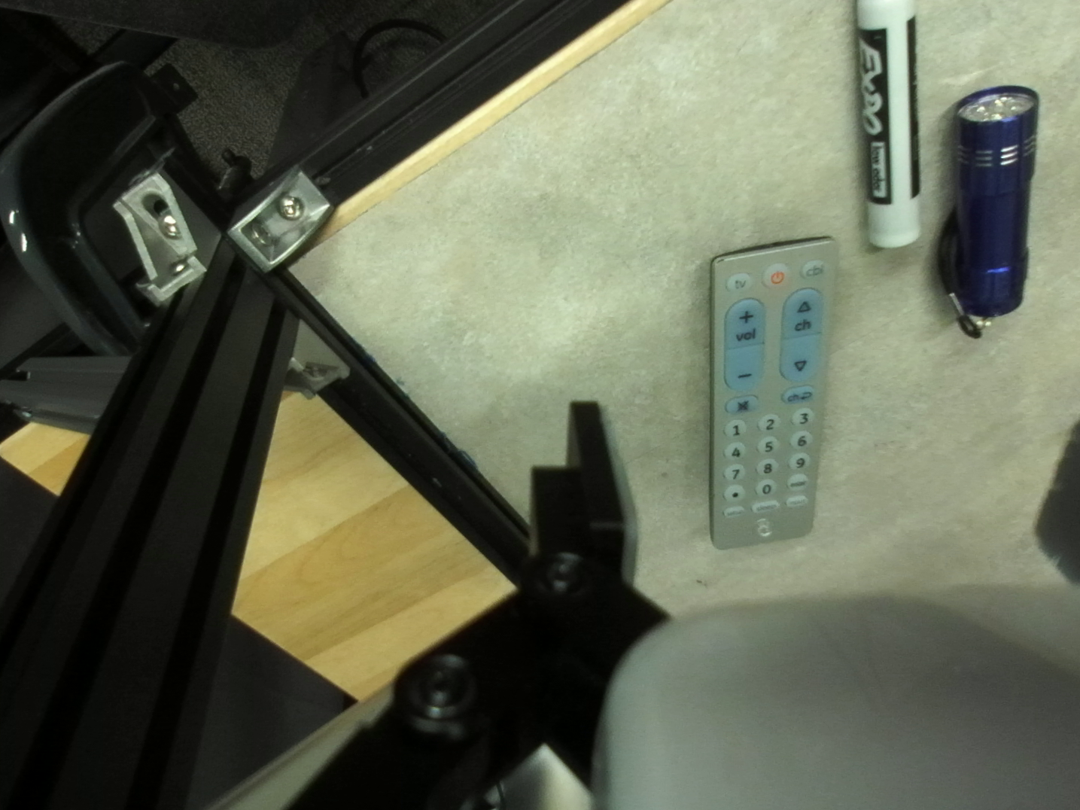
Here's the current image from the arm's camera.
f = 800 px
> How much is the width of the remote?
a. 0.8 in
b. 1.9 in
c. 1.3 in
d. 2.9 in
b.
